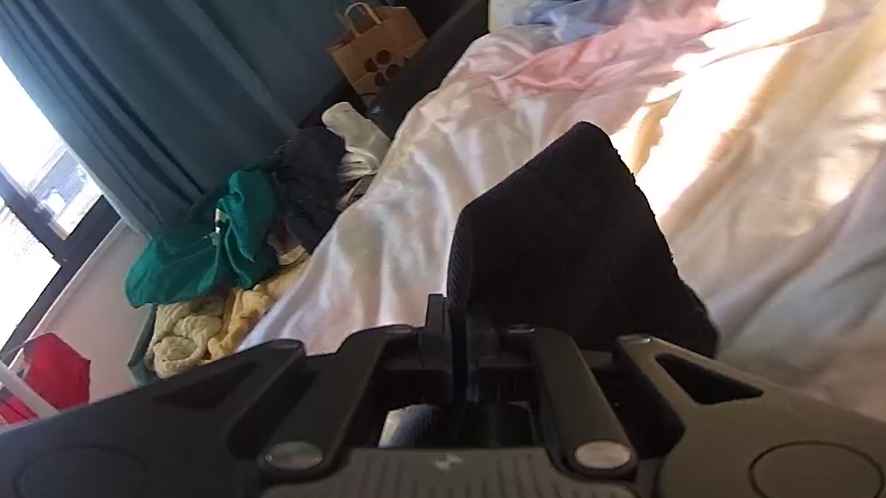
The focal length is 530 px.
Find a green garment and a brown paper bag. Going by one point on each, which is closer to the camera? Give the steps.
Green garment: at (223, 249), depth ≈ 126.5 cm
Brown paper bag: at (384, 35), depth ≈ 156.4 cm
Comparison: 126.5 < 156.4
Closer to the camera: green garment
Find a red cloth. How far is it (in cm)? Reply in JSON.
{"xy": [58, 374], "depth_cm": 99.5}
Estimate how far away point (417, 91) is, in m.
1.126
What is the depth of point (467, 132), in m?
0.655
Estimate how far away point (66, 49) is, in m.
1.247
